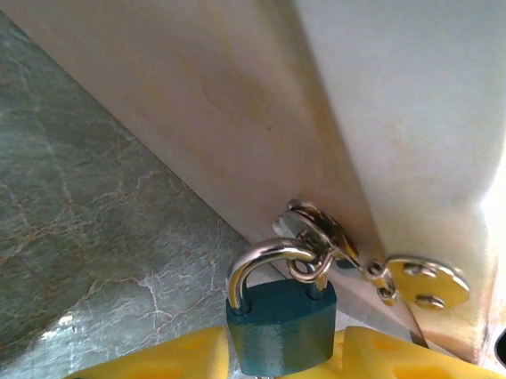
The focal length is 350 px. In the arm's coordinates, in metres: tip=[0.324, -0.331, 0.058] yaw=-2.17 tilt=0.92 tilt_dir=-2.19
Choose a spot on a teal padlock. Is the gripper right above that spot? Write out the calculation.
Teal padlock: at (283, 325)
Spot straight below the gripper: (285, 343)
Gap right in the image ≈ -0.005 m
Gap up in the image ≈ 0.012 m
Image right, in the arm's axes = (cos(yaw), sin(yaw)) = (cos(-2.17), sin(-2.17)) = (-0.564, -0.826)
Image up, in the arm's axes = (-sin(yaw), cos(yaw)) = (0.826, -0.564)
Move = gap right × image right + gap up × image up = -0.005 × (-0.564, -0.826) + 0.012 × (0.826, -0.564) = (0.013, -0.003) m
Goal = tip + move = (0.324, -0.331) + (0.013, -0.003) = (0.337, -0.334) m
Length of the move = √(0.013² + (-0.003)²) = 0.013 m
Lined up (within 0.02 m)? 0.013 < 0.02, so yes
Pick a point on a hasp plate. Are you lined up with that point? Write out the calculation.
Hasp plate: at (428, 283)
Spot straight below the gripper: (285, 343)
Gap right in the image ≈ 0.006 m
Gap up in the image ≈ 0.030 m
Image right, in the arm's axes = (cos(yaw), sin(yaw)) = (cos(-2.17), sin(-2.17)) = (-0.564, -0.826)
Image up, in the arm's axes = (-sin(yaw), cos(yaw)) = (0.826, -0.564)
Move = gap right × image right + gap up × image up = 0.006 × (-0.564, -0.826) + 0.030 × (0.826, -0.564) = (0.021, -0.022) m
Goal = tip + move = (0.324, -0.331) + (0.021, -0.022) = (0.345, -0.353) m
Length of the move = √(0.021² + (-0.022)²) = 0.030 m
Lined up (within 0.02 m)? 0.030 ≥ 0.02, so no
